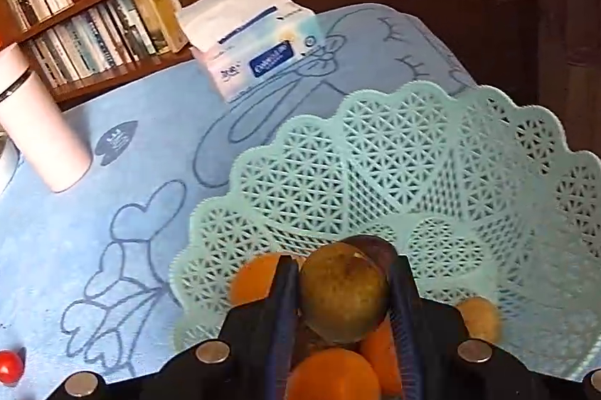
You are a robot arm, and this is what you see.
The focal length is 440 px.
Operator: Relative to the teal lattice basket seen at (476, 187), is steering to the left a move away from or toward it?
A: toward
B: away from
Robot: B
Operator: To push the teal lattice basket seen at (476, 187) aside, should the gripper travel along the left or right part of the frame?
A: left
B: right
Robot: B
